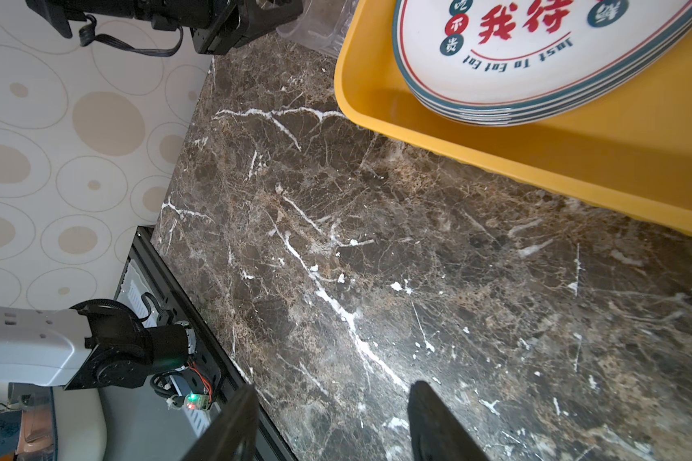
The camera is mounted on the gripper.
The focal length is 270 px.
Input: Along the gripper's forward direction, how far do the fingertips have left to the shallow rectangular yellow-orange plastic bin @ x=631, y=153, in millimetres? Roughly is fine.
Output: The fingertips would come level with the shallow rectangular yellow-orange plastic bin @ x=631, y=153 after a forward move of 121 mm.
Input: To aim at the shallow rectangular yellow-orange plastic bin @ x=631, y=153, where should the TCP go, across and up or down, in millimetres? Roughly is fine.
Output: Aligning the claw with the shallow rectangular yellow-orange plastic bin @ x=631, y=153 in the gripper's own frame takes 198 mm to the right and 55 mm up.
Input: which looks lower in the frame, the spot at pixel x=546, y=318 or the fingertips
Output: The fingertips are lower in the frame.
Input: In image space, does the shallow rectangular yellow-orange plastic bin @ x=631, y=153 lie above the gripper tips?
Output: Yes.
